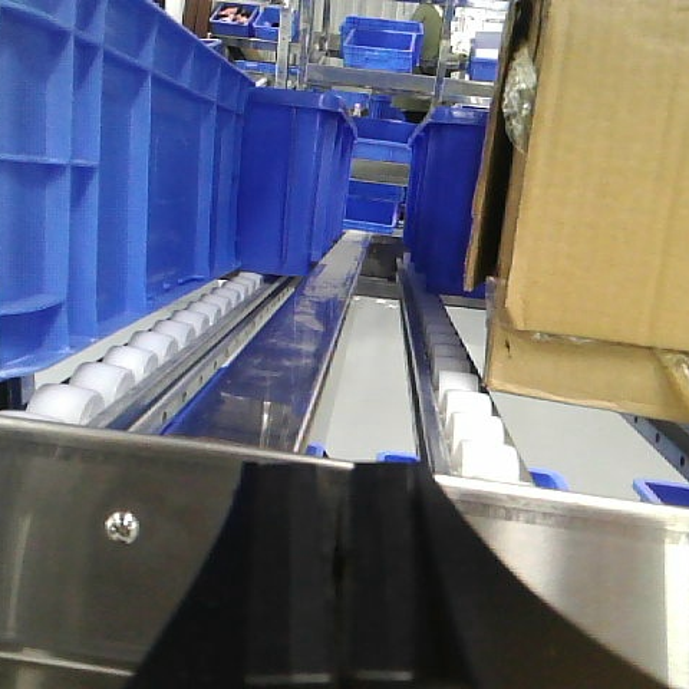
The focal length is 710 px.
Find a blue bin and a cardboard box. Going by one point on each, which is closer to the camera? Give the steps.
Blue bin: at (447, 142), depth ≈ 64.0 cm
Cardboard box: at (636, 236), depth ≈ 32.9 cm
Depths: 32.9 < 64.0
Closer to the camera: cardboard box
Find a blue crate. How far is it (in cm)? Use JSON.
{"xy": [65, 128], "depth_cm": 28.1}
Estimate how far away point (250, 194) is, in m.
0.667
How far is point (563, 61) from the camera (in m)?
0.319
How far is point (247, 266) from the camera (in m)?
0.685
